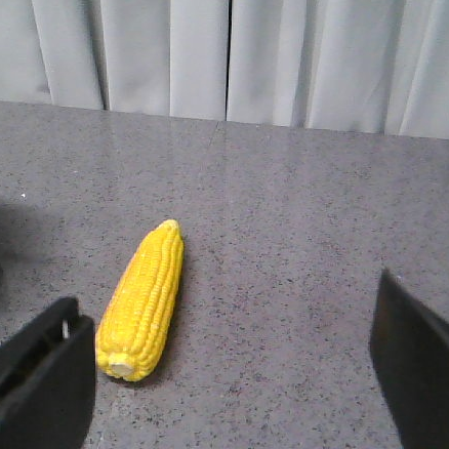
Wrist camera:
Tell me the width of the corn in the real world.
4.7 centimetres
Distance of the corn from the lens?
36.3 centimetres
